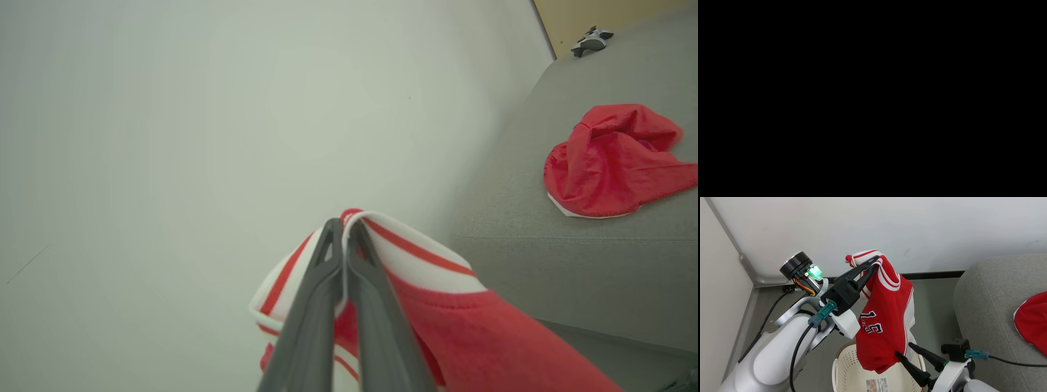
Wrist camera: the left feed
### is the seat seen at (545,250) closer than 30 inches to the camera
yes

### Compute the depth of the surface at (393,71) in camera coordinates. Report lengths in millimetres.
The z-distance from the camera to the surface at (393,71) is 928 millimetres.

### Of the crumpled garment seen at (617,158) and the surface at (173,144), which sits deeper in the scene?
Between the crumpled garment seen at (617,158) and the surface at (173,144), the object deeper in the scene is the surface at (173,144).

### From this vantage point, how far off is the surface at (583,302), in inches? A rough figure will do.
Measured from the camera, the surface at (583,302) is 18 inches away.

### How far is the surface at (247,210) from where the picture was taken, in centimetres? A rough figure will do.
Measured from the camera, the surface at (247,210) is 64 centimetres away.

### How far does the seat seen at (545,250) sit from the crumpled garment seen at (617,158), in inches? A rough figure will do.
The 3D distance between the crumpled garment seen at (617,158) and the seat seen at (545,250) comes to 8 inches.

